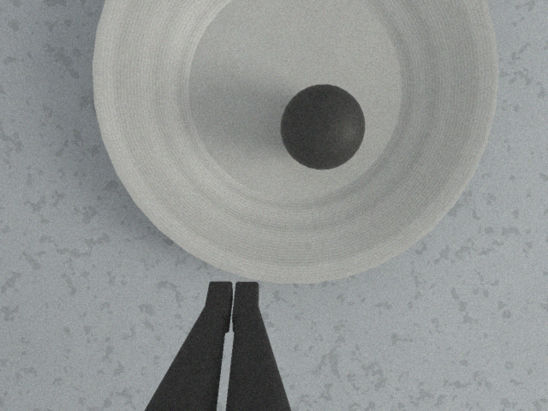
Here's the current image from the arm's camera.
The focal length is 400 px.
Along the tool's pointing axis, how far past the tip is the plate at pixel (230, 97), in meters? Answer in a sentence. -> The forward offset of the plate from the gripper's fingertips along the gripper's pointing direction is 0.113 metres.
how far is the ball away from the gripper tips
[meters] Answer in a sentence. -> From the end effector fingertips to the ball it is 0.083 metres.
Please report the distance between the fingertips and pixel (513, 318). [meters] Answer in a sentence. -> From the end effector fingertips to pixel (513, 318) it is 0.192 metres.
